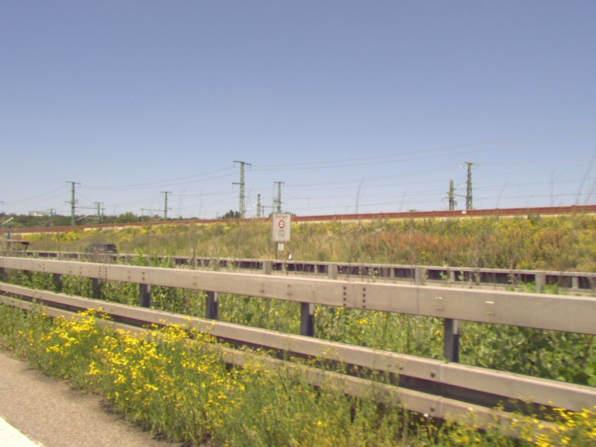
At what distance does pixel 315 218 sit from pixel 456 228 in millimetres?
15830

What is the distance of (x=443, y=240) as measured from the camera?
2922 centimetres

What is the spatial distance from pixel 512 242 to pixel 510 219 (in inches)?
289

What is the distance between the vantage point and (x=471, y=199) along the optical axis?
78.4m

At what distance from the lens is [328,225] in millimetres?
42690

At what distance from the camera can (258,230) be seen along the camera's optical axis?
48.1m

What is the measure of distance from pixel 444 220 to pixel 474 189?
148 feet

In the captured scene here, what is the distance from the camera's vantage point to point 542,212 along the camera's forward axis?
31.8m

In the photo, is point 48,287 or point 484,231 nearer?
point 48,287

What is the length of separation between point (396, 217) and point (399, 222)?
36.9 inches

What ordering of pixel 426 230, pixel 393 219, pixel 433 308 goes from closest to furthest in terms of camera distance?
pixel 433 308 < pixel 426 230 < pixel 393 219

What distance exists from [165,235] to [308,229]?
69.8 ft

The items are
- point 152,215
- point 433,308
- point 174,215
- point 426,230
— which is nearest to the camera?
point 174,215

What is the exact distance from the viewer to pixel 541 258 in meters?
24.0

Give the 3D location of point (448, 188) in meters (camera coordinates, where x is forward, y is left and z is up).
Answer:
(66.92, -20.95, 4.70)

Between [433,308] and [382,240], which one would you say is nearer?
[433,308]

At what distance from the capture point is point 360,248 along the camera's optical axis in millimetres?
32757

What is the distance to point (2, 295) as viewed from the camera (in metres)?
7.89

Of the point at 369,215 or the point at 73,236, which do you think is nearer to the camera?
the point at 369,215

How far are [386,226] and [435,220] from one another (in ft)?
12.3

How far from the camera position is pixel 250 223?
49.8 m

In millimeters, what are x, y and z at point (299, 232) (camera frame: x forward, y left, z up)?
(42809, -167, -804)

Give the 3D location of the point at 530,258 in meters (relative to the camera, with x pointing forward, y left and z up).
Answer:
(24.23, -11.81, -1.72)
